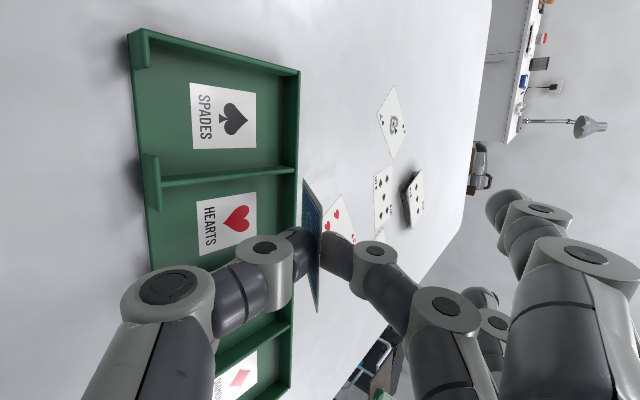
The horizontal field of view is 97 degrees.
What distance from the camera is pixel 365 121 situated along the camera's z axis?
33.9 cm

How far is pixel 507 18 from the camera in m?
1.63

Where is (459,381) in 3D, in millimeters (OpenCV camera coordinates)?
(36, 47, 74)

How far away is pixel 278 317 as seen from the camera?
0.28 metres

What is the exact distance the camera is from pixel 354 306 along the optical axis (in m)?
0.41

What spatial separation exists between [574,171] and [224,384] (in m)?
2.65

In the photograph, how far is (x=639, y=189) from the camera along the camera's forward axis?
1859 millimetres

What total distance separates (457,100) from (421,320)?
621 millimetres

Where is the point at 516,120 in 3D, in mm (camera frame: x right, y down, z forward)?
(1348, -546, 1942)

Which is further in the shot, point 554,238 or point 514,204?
point 514,204

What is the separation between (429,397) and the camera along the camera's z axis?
0.08 metres

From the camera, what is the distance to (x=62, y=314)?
5.86 inches

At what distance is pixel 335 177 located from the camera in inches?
12.37

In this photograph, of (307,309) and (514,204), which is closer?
(514,204)

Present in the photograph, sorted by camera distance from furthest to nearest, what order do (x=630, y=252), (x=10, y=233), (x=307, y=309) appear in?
(x=630, y=252)
(x=307, y=309)
(x=10, y=233)

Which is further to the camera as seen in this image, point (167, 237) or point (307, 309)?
point (307, 309)

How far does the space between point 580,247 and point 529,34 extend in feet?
7.10

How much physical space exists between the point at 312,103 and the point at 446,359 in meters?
0.23

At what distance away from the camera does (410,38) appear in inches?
15.19

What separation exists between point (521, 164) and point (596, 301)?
266.7 centimetres

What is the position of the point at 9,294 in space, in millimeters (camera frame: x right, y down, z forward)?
(-145, 44, 132)

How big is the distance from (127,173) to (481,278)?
315.5 centimetres

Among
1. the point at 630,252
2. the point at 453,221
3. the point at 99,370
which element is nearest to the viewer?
the point at 99,370
